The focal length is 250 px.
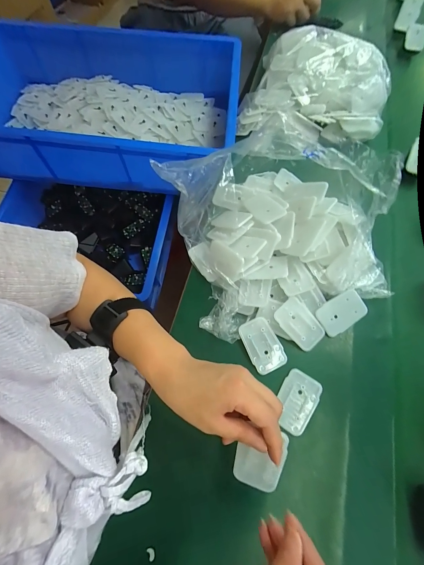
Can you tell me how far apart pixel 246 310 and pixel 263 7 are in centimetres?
71.7

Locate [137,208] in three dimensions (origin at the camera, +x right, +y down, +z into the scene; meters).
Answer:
(-0.200, -0.199, 0.690)

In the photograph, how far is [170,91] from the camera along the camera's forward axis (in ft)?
2.283

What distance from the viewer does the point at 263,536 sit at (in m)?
0.199

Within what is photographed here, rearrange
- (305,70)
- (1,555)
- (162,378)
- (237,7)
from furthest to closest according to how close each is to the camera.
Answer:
(237,7)
(305,70)
(162,378)
(1,555)

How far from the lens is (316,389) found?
321mm

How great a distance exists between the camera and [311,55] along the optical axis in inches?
18.47

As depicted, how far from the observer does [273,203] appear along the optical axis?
39.7 centimetres

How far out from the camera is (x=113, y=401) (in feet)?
0.702

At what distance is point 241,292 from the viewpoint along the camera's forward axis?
0.362 m

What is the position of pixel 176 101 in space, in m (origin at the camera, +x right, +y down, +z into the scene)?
(-0.093, -0.477, 0.673)

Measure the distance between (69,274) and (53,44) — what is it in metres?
0.698

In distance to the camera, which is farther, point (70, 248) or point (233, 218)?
point (233, 218)

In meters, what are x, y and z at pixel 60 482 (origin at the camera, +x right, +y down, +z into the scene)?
(-0.101, 0.134, 0.170)

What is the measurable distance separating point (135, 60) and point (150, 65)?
0.037m

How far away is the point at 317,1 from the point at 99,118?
0.558 meters

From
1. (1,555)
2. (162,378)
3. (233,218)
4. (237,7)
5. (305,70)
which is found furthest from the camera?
(237,7)

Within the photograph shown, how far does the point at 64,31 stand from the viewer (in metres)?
0.589

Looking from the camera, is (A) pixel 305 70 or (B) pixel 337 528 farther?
(A) pixel 305 70

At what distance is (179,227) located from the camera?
36.9cm

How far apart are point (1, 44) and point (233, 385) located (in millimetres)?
923

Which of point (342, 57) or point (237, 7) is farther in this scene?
point (237, 7)

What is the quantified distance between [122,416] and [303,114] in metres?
0.579
